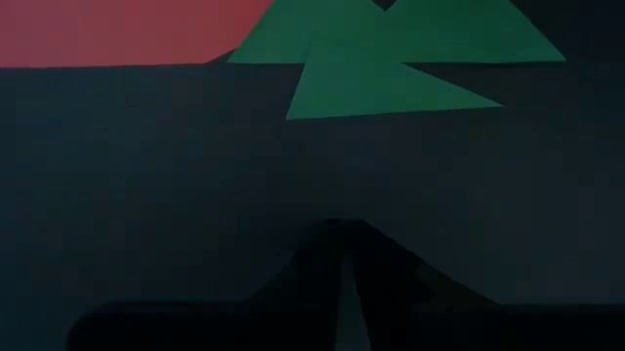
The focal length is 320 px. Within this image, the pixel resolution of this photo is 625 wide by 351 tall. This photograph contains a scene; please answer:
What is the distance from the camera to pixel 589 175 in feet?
0.434

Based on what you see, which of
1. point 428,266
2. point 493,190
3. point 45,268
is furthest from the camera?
point 493,190

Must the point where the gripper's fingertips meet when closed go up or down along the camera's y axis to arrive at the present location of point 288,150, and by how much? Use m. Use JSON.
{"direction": "up", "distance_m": 0.029}

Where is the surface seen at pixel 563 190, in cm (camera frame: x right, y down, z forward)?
(10.3, 0.5, 13.0)

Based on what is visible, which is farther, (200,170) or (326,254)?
(200,170)

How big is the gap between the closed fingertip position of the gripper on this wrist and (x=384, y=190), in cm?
2.3

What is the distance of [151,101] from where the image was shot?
0.109 metres

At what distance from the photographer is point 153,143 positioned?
0.355 feet

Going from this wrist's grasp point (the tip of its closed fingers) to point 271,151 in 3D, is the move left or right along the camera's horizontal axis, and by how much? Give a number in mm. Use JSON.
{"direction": "left", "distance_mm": 26}

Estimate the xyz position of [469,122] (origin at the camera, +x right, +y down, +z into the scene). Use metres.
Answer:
(0.061, -0.023, 0.126)

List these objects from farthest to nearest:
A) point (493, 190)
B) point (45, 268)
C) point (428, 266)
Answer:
point (493, 190), point (45, 268), point (428, 266)

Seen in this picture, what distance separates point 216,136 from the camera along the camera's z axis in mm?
111

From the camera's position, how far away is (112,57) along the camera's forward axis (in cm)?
10.6

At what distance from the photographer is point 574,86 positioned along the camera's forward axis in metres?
0.135

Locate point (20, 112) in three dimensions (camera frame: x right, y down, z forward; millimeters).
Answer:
(-96, -22, 102)

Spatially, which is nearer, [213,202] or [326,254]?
[326,254]

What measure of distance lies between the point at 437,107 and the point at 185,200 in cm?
10.1

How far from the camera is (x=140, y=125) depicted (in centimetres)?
10.8

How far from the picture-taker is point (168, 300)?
4.12 inches

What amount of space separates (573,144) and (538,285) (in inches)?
2.41

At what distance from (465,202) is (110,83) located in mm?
135

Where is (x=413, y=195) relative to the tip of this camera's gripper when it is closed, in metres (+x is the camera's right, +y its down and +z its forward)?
(0.027, -0.013, 0.010)

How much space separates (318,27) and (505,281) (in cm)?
12.1

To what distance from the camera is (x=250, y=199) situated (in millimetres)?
111

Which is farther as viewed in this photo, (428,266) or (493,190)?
(493,190)

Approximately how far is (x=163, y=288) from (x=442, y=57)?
135 mm
